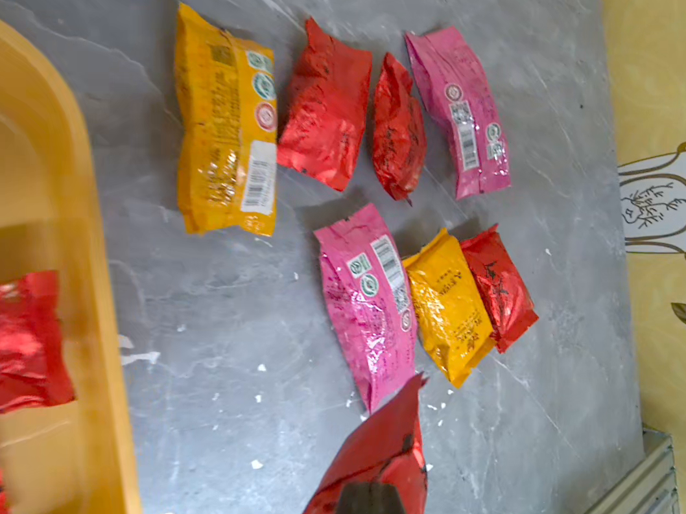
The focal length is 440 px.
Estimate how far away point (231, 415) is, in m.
0.27
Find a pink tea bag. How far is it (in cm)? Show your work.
Location: (450, 78)
Edge pixels: (435, 32), (487, 191)
Size in the image = √((487 - 435)² + (191 - 32)²) = 167 px
Actual size ≈ 13.6 cm
Distance = focal length · actual size / size in the image = 440 · 13.6 / 167 = 35.8 cm
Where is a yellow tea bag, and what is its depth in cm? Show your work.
Location: (225, 83)
Edge pixels: (183, 120), (277, 118)
Size in the image = √((277 - 183)² + (120 - 118)²) = 94 px
Actual size ≈ 5.1 cm
Distance = focal length · actual size / size in the image = 440 · 5.1 / 94 = 23.9 cm
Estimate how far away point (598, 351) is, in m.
0.52
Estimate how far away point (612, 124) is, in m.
0.57
